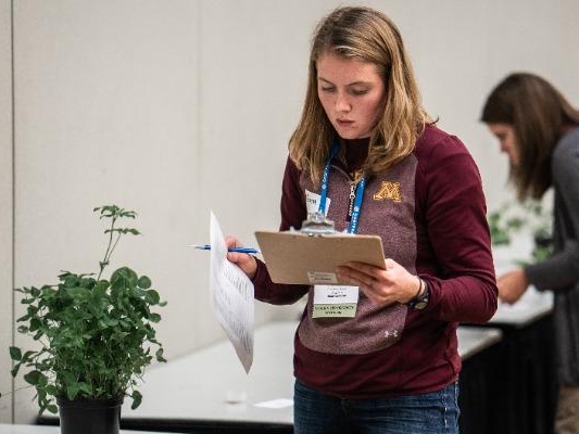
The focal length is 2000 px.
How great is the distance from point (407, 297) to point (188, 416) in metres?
1.66

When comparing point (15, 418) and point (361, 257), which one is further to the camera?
point (15, 418)

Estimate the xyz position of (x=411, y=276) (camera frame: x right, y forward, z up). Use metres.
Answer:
(0.20, 3.28, -0.10)

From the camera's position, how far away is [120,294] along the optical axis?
391 cm

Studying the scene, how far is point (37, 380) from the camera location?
3.87 meters

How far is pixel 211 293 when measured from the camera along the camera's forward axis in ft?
11.4

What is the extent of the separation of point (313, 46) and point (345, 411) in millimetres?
677

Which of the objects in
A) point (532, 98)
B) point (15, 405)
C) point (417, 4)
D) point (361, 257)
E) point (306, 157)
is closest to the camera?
point (361, 257)

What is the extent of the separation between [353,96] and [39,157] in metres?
1.61

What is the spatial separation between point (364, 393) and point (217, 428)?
128 cm

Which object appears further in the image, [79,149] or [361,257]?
[79,149]

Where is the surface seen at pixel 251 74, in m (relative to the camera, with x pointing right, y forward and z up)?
(-0.14, 7.55, 0.54)

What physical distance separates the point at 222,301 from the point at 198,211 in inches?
126

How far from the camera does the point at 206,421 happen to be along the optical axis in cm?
475

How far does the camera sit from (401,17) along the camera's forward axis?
1047 centimetres

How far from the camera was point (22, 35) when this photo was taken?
4.80 meters

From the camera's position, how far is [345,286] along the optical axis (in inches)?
141

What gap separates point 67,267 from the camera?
5.29m

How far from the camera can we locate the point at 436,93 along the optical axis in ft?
37.4

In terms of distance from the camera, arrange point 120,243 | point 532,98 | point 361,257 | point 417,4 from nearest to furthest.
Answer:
1. point 361,257
2. point 120,243
3. point 532,98
4. point 417,4

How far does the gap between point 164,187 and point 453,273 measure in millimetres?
2895

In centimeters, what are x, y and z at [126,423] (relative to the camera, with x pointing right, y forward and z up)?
(-40, 486, -50)

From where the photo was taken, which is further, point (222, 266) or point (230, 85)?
point (230, 85)
